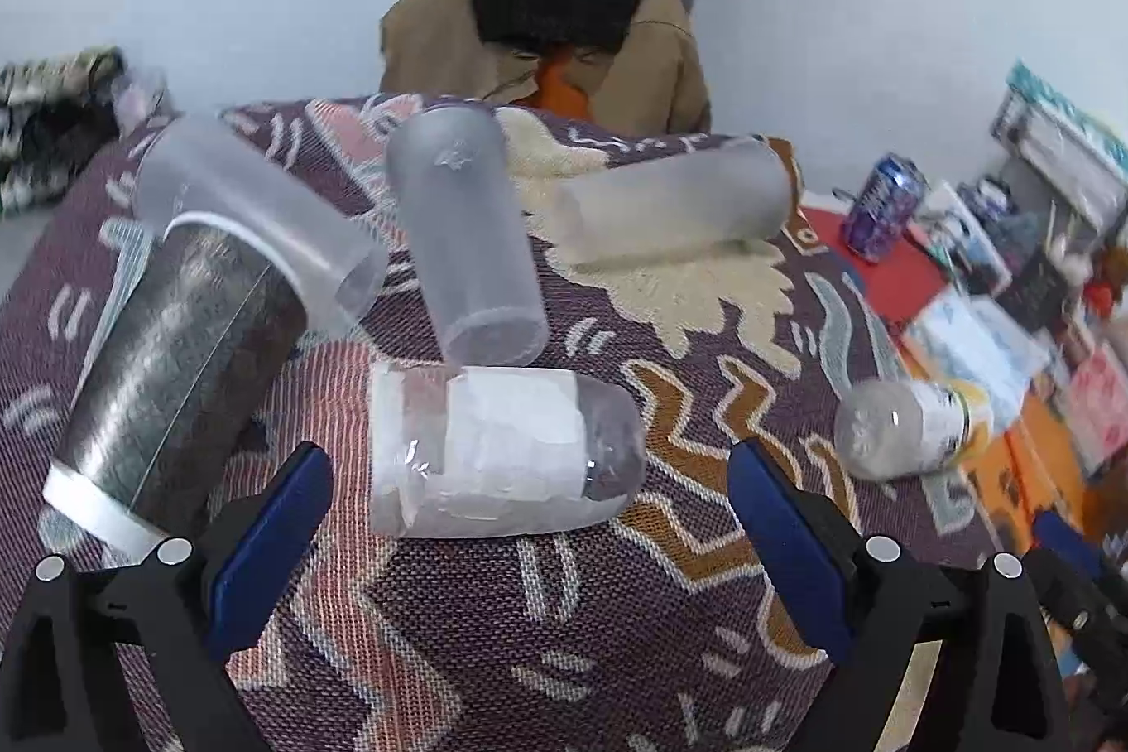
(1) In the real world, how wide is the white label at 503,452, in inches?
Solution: Roughly 1.9 in
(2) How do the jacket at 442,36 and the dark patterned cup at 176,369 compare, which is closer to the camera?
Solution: The dark patterned cup
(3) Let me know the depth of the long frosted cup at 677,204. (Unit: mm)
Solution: Roughly 347 mm
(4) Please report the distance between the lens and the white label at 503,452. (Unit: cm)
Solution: Roughly 16.9 cm
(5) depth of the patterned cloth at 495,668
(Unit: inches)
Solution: Roughly 6.5 in
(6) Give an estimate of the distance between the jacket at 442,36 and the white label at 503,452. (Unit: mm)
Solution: Roughly 852 mm
